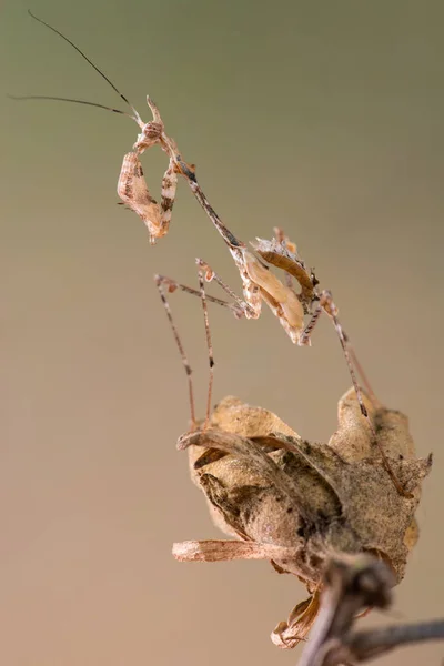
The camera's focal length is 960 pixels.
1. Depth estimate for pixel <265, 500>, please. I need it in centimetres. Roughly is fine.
About 11 centimetres.
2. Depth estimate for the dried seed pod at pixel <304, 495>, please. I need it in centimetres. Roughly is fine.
About 11 centimetres.
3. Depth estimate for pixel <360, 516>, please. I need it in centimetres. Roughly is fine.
About 11 centimetres.
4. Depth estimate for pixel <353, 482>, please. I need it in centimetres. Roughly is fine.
About 11 centimetres.
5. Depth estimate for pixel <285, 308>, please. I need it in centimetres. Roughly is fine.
About 16 centimetres.
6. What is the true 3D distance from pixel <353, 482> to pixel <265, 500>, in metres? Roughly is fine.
About 0.01 metres.
